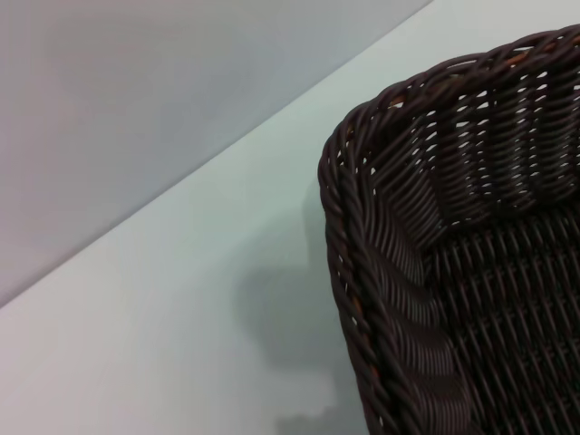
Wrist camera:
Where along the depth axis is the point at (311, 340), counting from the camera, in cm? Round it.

42 centimetres.

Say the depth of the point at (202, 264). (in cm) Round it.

46 centimetres.

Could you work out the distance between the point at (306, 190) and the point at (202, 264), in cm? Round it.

11 centimetres.

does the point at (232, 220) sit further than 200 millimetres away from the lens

Yes.

